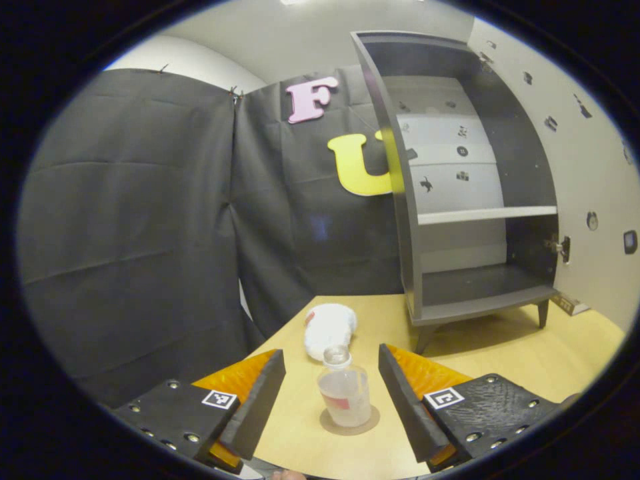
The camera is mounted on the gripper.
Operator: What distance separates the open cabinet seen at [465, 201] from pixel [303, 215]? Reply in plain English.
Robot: That's roughly 65.3 cm.
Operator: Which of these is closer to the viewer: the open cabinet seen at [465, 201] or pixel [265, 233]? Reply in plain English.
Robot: The open cabinet seen at [465, 201] is the nearer one.
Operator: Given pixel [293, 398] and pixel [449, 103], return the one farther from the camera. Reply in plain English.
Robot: I think pixel [449, 103].
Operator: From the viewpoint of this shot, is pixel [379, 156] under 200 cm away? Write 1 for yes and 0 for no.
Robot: 1
